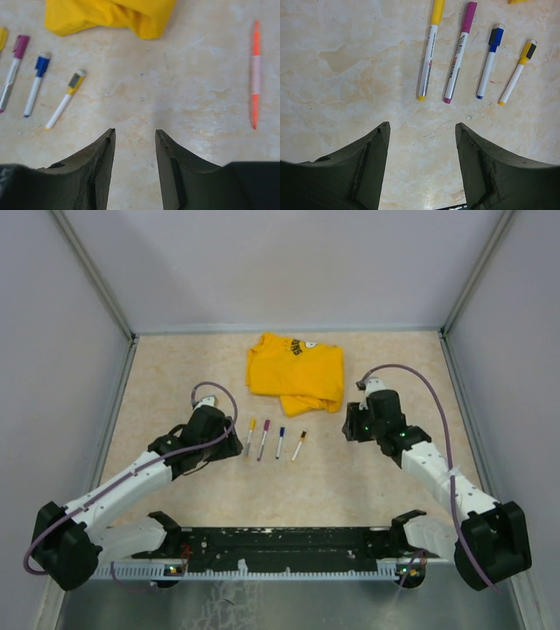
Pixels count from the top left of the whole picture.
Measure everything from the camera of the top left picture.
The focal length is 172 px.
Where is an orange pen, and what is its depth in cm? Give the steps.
Location: (255, 74)
Edge pixels: (254, 129), (256, 20)
Size in pixels = √((256 - 254)² + (129 - 20)²) = 109 px
Real size ≈ 14.0 cm
Depth = focal length × real size / size in pixels = 172 × 14.0 / 109 = 22.1 cm
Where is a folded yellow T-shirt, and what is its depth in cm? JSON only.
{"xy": [114, 15], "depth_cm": 22.0}
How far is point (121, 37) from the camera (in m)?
0.253
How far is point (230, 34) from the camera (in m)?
0.224
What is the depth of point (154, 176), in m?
0.251
